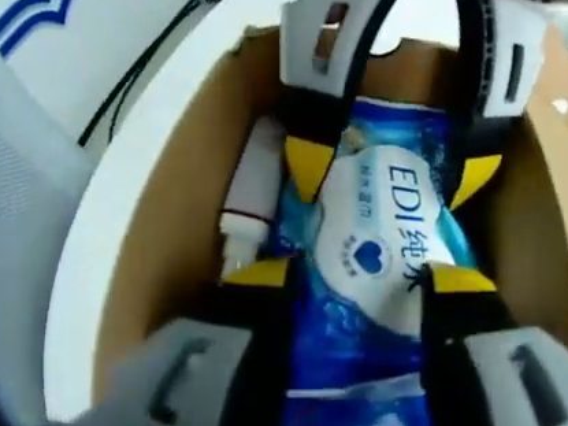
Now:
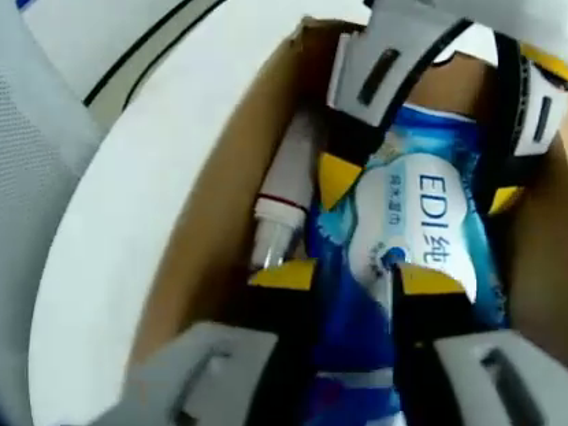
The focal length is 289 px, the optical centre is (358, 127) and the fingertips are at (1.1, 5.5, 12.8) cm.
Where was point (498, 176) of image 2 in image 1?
[466, 149]
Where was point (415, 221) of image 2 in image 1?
[388, 213]
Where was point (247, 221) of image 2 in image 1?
[213, 237]
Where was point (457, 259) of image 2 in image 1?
[437, 254]
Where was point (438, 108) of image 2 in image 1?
[398, 101]
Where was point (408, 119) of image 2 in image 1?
[369, 113]
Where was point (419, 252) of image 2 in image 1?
[396, 247]
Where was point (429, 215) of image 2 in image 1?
[402, 208]
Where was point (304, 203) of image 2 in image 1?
[268, 215]
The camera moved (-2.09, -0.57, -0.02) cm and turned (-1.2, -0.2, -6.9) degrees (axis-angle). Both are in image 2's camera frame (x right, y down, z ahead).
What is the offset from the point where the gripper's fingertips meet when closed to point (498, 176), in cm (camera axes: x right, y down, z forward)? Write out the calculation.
In image 1: (466, 149)
Lens distortion: too large to triangulate
Depth ~ 13.8 cm
Right of the camera ~ 7.4 cm
Down from the camera ~ 2.6 cm
Offset = (right, down, depth) - fingertips = (7.4, 2.6, 13.8) - (1.1, 5.5, 12.8) = (6.3, -2.9, 1.0) cm
Between the fingers? no
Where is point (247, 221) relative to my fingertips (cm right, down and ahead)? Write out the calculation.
In image 1: (213, 237)
Lens distortion: too large to triangulate
Depth ~ 13.7 cm
Right of the camera ~ -5.8 cm
Down from the camera ~ 4.9 cm
Offset = (right, down, depth) - fingertips = (-5.8, 4.9, 13.7) - (1.1, 5.5, 12.8) = (-6.9, -0.6, 0.9) cm
Between the fingers? no
